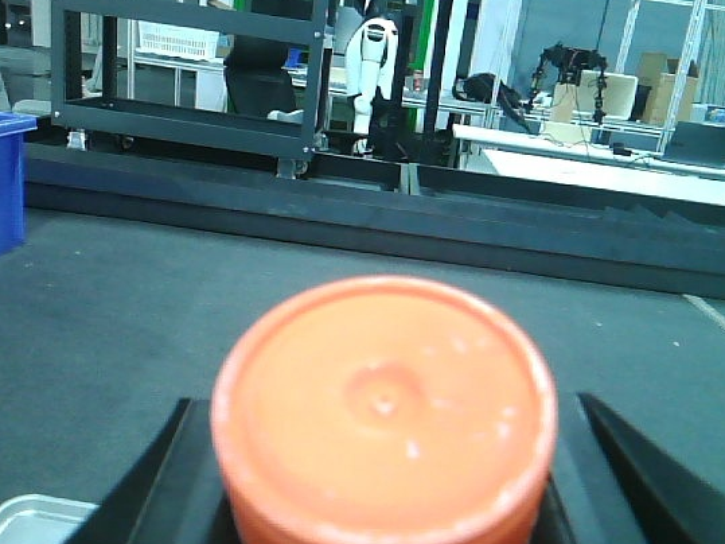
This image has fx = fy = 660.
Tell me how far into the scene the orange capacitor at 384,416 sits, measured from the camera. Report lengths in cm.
8.7 centimetres

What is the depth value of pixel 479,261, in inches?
42.2 inches

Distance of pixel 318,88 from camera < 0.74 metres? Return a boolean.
false

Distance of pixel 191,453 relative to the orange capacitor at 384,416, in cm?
2.9 centimetres

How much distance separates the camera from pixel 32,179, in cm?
106.7 centimetres

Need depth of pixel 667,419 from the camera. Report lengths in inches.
27.0 inches

